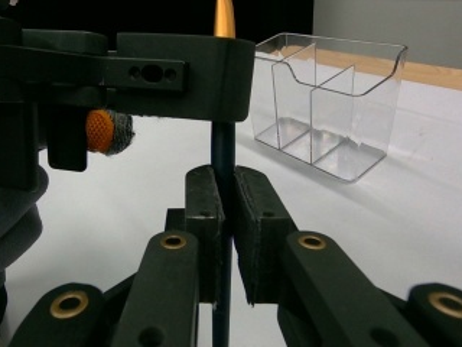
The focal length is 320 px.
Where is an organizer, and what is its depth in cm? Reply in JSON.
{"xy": [332, 70], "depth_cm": 29.4}
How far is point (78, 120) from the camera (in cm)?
10.9
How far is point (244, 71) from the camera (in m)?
0.083
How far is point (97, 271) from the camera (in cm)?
26.5
